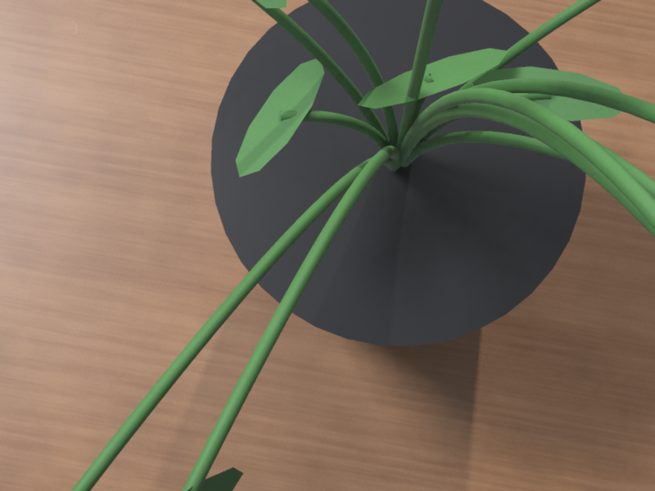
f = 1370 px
- The spot at pixel <163, 391> vs the spot at pixel <275, 86>, which is nearer the lens?
= spot at pixel <163, 391>
- The spot at pixel <268, 56> vs the spot at pixel <628, 81>, which is nearer the lens?
= spot at pixel <268, 56>
- What's the camera's distance to the spot at pixel <278, 230>? Report lengths in m. Roughly is fine.
= 0.54
- Taking depth into account, what's the distance between the spot at pixel <163, 391> and the spot at pixel <278, 230>? Report lengths in m. Roughly is fine.
= 0.19
- the depth at the spot at pixel <529, 289>? Report lengths in m. Roughly is fine.
= 0.54
- Can you tell how far the spot at pixel <347, 49> is from the camera? Report lengths in m. Roughly is fine.
= 0.56
- How long would a straight line from the spot at pixel <628, 81> to the spot at pixel <275, 86> be? Report lengths in m. Roughly is fine.
= 0.22
